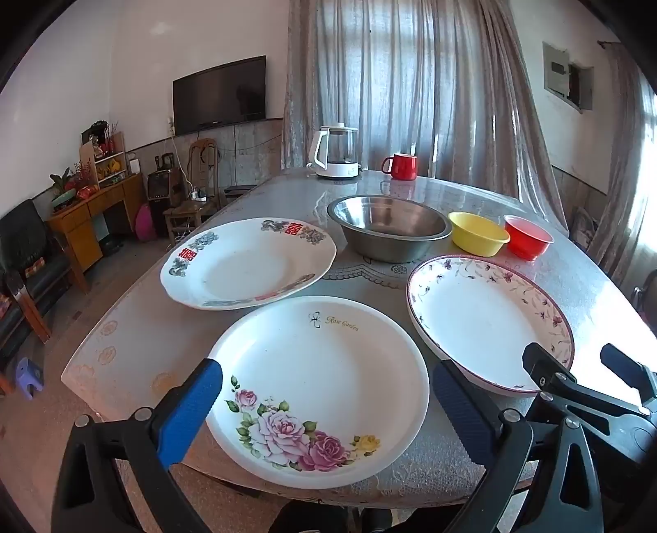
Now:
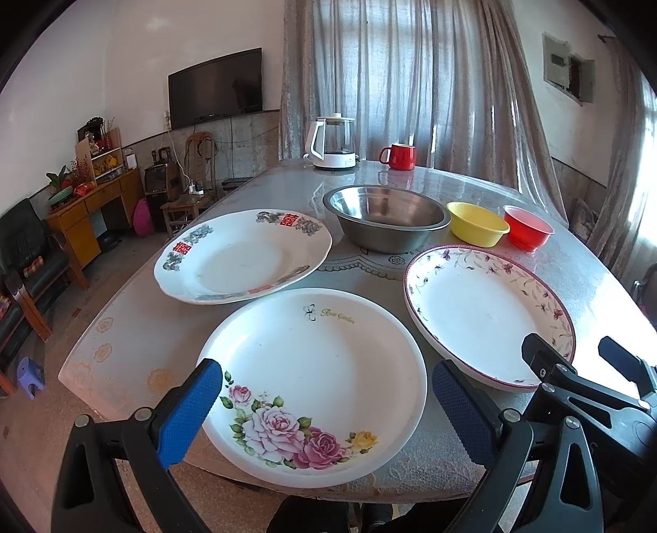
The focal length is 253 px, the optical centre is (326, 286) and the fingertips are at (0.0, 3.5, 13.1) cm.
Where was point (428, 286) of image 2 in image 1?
[430, 295]
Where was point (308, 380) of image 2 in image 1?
[313, 385]
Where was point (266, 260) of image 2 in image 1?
[271, 268]
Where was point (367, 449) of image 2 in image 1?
[371, 452]
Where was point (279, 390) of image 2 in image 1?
[284, 394]
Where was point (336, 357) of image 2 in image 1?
[340, 363]
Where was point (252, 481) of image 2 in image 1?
[255, 484]
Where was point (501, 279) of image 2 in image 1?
[501, 287]
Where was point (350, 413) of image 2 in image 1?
[353, 417]
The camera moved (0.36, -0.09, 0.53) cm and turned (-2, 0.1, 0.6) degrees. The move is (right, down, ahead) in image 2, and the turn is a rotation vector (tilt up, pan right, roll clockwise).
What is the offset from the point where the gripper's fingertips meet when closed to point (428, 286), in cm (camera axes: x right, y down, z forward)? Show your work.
Same point in image 1: (430, 295)
Lens distortion: small
With the camera's turn undone = (430, 295) rotated by (2, -0.1, -0.6) degrees = (429, 285)
Shift in x = 429 − 428 = 1 px, too small to triangulate
Estimated depth ≈ 25.0 cm
Right of the camera ≈ 10.7 cm
Down from the camera ≈ 0.1 cm
From the fingertips = (right, down, depth) − fingertips = (10.7, 0.1, 25.0) − (0.0, 3.5, 13.1) = (10.7, -3.4, 11.9) cm
Would closing now pinch that exact spot? no
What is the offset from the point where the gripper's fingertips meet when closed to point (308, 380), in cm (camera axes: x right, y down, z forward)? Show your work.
Same point in image 1: (313, 385)
Lens distortion: small
With the camera's turn undone = (313, 385) rotated by (2, -0.1, -0.6) degrees = (314, 375)
Shift in x = 314 − 308 = 6 px, too small to triangulate
Estimated depth ≈ 16.9 cm
Right of the camera ≈ -1.2 cm
Down from the camera ≈ 6.6 cm
From the fingertips = (right, down, depth) − fingertips = (-1.2, 6.6, 16.9) − (0.0, 3.5, 13.1) = (-1.2, 3.1, 3.8) cm
Would closing now pinch that exact spot? no
